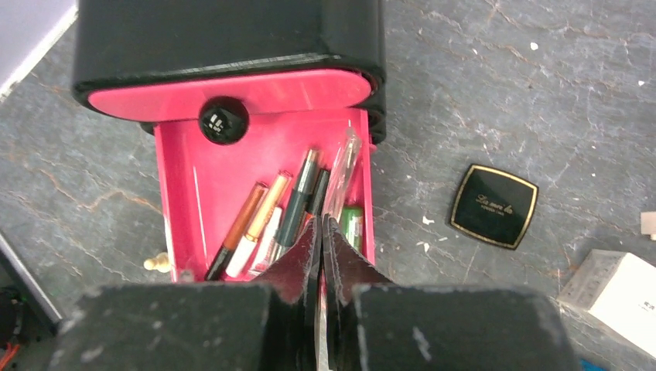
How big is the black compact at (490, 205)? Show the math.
Actual size ≈ 6.5 cm
Edge pixels: (457, 193), (530, 219)
Size in the image = √((530 − 457)² + (219 − 193)²) = 77 px
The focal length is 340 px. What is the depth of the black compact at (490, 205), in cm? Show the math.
Distance from the camera = focal length × actual size ÷ size in the image = 340 × 6.5 ÷ 77 = 28.7 cm
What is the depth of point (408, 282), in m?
0.319
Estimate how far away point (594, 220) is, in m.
0.299
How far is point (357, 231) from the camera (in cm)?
26.7
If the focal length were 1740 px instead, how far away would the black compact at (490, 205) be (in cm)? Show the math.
Distance from the camera = focal length × actual size ÷ size in the image = 1740 × 6.5 ÷ 77 = 146.9 cm
